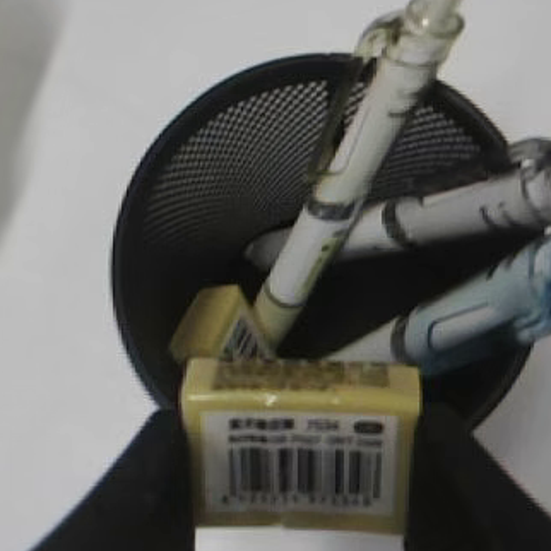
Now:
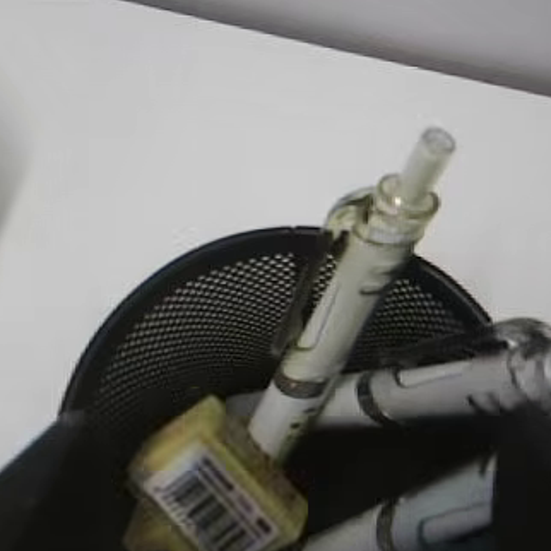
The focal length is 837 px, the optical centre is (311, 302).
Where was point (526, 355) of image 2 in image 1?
[537, 169]
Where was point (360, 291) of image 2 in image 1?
[387, 113]
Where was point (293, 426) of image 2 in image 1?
[323, 249]
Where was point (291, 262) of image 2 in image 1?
[324, 91]
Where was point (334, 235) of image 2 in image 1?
[364, 60]
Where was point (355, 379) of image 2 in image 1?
[381, 206]
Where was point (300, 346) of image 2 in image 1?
[330, 171]
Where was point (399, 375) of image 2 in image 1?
[422, 198]
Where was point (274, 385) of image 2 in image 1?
[306, 209]
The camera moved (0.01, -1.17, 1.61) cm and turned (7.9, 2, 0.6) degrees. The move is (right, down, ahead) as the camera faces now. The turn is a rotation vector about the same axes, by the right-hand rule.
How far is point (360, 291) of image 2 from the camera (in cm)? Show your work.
In image 1: (387, 113)
Lens distortion: small
With the camera's turn undone = (387, 113) rotated by (-7.9, -2, -0.6) degrees = (355, 231)
Shift in y = 231 - 291 = -60 px
Pixels from centre = 231 - 302 = -71 px
Depth = (focal length * move down - pixels from centre * move ahead) / shift = (837 * (-1.17) - (-71) * 1.61) / (-60) = (-979.29 - (-114.31)) / (-60) = -864.98 / (-60) = 14.4 cm
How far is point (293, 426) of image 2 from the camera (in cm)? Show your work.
In image 1: (323, 249)
Lens distortion: small
With the camera's turn undone = (323, 249) rotated by (-7.9, -2, -0.6) degrees = (294, 365)
Shift in y = 365 - 426 = -61 px
Pixels from centre = 365 - 302 = 63 px
Depth = (focal length * move down - pixels from centre * move ahead) / shift = (837 * (-1.17) - 63 * 1.61) / (-61) = (-979.29 - 101.43) / (-61) = -1080.72 / (-61) = 17.7 cm
